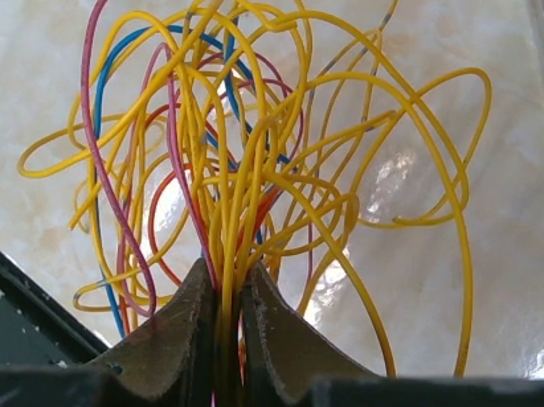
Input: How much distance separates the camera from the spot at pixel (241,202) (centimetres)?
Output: 12.1
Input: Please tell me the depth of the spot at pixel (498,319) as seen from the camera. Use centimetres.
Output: 21.9
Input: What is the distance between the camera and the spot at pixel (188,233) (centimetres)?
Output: 26.5
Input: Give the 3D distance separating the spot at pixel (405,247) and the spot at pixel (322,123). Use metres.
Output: 0.068
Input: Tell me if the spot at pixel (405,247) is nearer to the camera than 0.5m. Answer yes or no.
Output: Yes
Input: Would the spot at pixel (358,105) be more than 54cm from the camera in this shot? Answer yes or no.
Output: No
